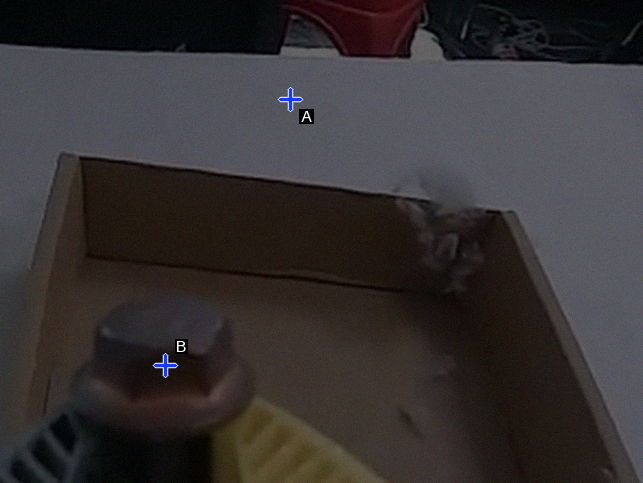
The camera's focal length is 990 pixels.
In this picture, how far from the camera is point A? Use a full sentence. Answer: From the lens, point A is about 17.2 inches away.
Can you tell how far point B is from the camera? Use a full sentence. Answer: The distance from the camera to point B is 4.2 inches.
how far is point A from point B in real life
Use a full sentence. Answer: A straight line from point B to point A would be 13.3 inches long.
